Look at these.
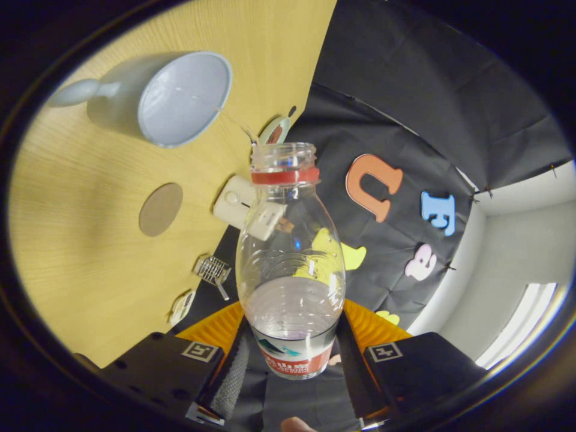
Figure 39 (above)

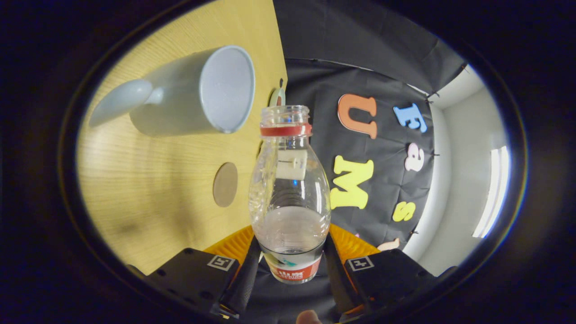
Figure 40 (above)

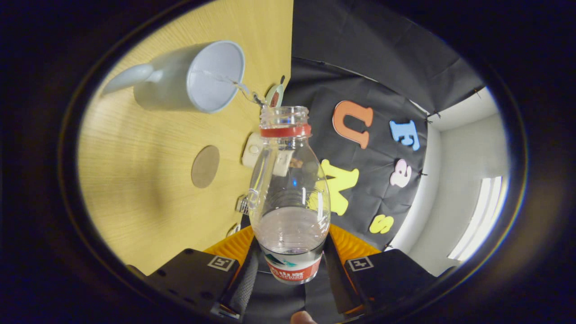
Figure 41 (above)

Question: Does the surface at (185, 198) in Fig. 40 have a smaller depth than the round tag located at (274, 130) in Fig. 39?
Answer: Yep

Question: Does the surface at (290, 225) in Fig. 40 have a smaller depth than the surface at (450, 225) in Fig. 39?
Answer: Yep

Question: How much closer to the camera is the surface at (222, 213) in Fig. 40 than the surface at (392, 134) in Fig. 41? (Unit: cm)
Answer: 63

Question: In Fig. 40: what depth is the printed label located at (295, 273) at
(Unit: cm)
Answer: 10

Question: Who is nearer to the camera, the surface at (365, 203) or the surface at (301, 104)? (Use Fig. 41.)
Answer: surface at (301, 104)

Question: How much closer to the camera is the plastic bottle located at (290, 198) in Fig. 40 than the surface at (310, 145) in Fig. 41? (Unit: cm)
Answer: 75

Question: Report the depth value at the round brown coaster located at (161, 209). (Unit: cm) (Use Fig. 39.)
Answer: 31

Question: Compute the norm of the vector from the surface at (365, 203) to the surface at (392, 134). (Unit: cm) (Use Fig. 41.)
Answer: 66

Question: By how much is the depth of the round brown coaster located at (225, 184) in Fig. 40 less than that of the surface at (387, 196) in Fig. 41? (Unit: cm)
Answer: 65

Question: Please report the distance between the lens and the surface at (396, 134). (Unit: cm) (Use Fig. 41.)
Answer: 95

